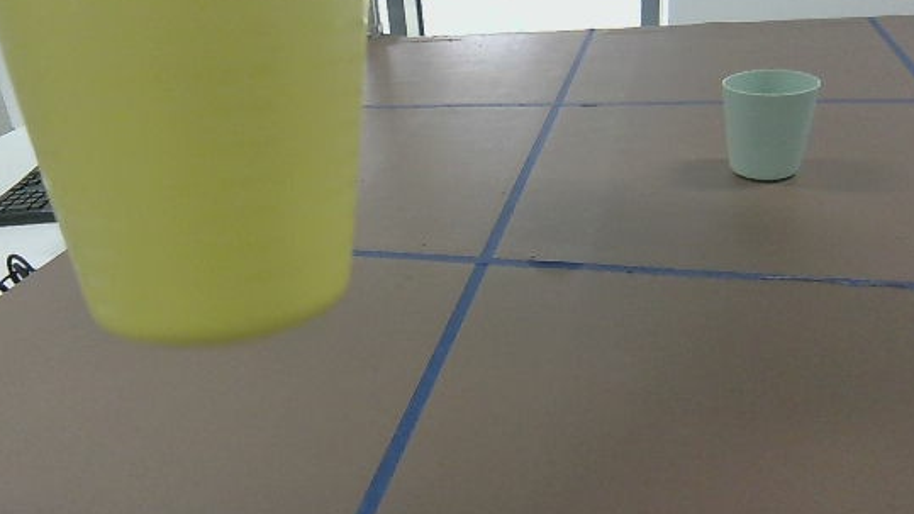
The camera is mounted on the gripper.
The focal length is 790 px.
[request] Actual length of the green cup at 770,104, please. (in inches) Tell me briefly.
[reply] 4.0 in, roughly.
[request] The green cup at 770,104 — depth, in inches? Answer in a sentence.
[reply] Its depth is about 26.3 in.
